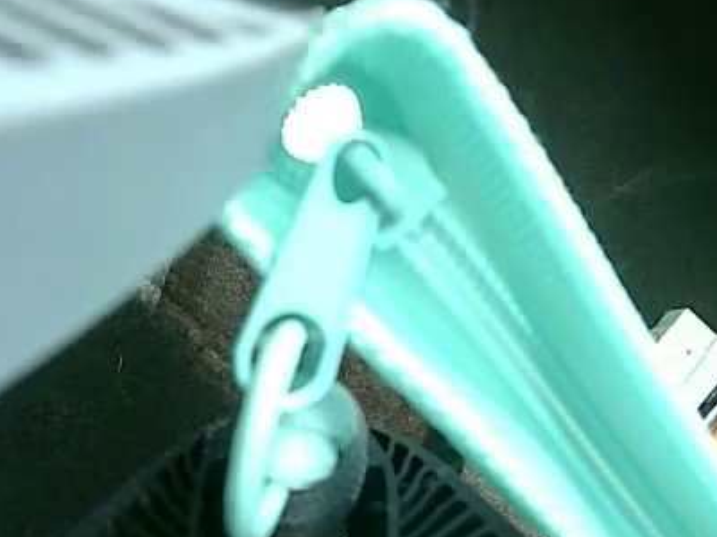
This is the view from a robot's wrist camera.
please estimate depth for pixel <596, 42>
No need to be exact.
Around 34 cm.
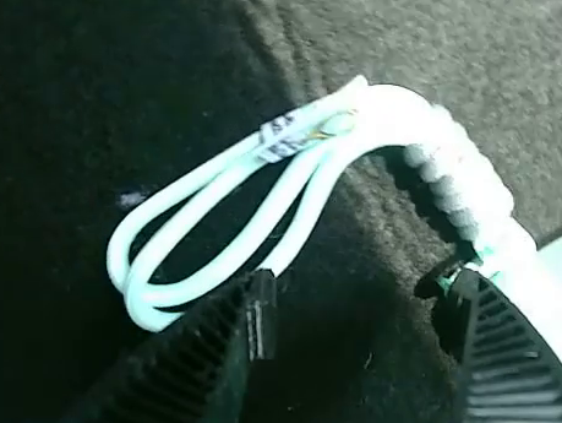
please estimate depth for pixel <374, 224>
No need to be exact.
Around 16 cm.
